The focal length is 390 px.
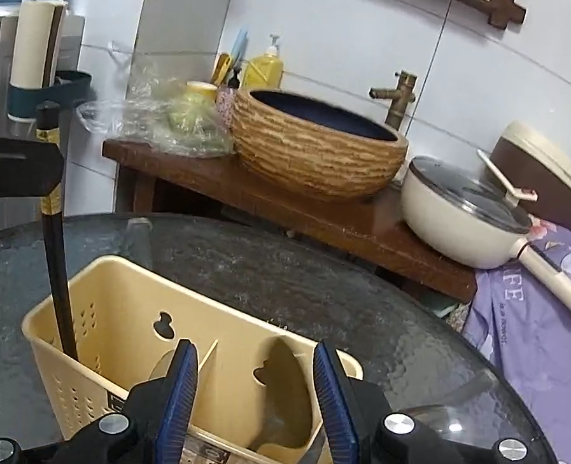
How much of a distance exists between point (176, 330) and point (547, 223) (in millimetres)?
853

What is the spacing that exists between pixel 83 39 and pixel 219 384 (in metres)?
0.85

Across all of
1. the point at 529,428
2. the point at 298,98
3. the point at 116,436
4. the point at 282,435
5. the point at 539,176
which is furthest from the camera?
the point at 298,98

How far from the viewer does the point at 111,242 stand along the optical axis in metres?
0.46

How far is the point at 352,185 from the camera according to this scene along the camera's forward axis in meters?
0.74

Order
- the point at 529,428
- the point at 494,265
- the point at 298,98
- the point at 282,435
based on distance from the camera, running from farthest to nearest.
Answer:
the point at 298,98 > the point at 494,265 > the point at 529,428 > the point at 282,435

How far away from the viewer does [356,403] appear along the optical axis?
0.293 ft

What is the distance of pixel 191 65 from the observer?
96.6cm

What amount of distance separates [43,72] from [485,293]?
0.91 meters

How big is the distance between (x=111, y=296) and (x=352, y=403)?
154 millimetres

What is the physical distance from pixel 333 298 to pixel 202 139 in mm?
449

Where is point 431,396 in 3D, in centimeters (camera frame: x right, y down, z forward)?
(16.5, 17.9, 38.6)

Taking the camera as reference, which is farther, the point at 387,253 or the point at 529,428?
the point at 387,253

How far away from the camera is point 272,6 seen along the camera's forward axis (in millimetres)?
979

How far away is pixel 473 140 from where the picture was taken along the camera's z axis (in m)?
0.98

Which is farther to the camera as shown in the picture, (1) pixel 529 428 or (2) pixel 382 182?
(2) pixel 382 182

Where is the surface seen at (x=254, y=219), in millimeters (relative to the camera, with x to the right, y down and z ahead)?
(-59, -24, 756)

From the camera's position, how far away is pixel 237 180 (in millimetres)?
731

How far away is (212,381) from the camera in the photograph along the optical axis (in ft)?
0.66

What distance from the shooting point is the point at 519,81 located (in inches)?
34.44

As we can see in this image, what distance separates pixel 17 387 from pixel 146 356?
15.3cm

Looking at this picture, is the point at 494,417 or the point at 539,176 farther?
the point at 539,176

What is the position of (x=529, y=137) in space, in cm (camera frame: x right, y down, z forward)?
(56.4, -22.1, 75.8)
